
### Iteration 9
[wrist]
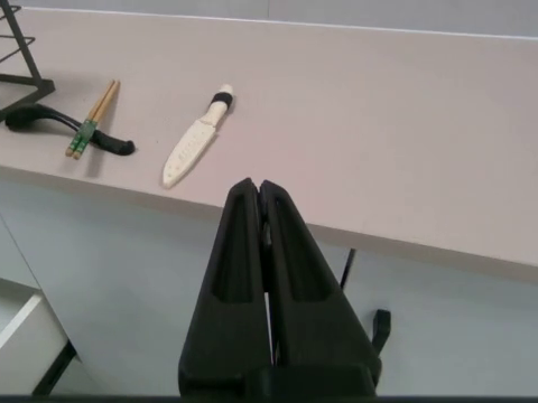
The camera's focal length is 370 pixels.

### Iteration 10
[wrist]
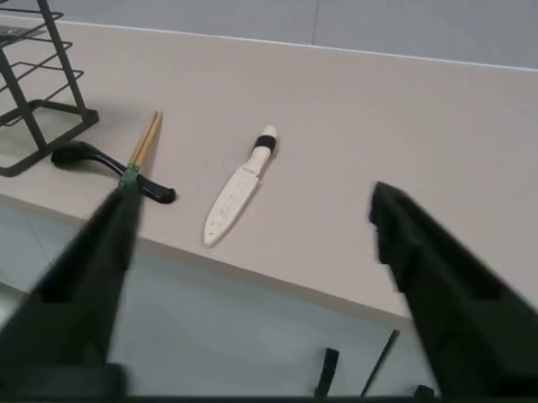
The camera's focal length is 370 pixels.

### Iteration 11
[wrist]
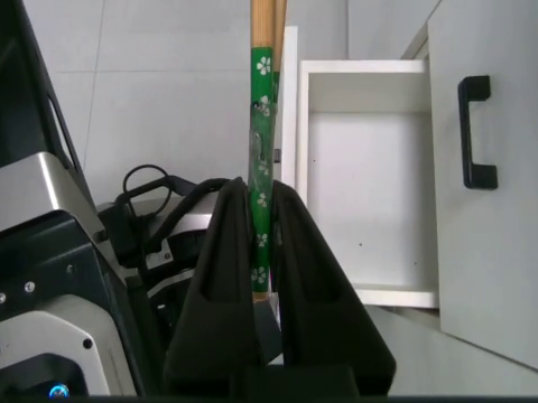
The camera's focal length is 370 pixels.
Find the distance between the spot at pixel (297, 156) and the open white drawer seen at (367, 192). Around 162 millimetres
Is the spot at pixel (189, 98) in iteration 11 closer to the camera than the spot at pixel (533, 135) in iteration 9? No
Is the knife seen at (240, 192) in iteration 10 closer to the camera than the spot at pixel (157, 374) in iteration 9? Yes
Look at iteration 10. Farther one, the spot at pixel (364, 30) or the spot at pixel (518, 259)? The spot at pixel (364, 30)
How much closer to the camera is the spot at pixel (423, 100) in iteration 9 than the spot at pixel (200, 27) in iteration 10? 344 millimetres
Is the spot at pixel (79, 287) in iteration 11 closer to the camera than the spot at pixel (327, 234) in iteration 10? Yes
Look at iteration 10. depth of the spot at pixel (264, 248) Around 315 millimetres
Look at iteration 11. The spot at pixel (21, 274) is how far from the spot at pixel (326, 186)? Around 432 millimetres
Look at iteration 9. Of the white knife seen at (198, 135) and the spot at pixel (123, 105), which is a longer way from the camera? The spot at pixel (123, 105)
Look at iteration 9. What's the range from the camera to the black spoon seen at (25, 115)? Around 354 millimetres
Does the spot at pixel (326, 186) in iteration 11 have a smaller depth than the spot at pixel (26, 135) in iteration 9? No
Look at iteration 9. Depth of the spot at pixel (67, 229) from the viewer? Around 374 millimetres
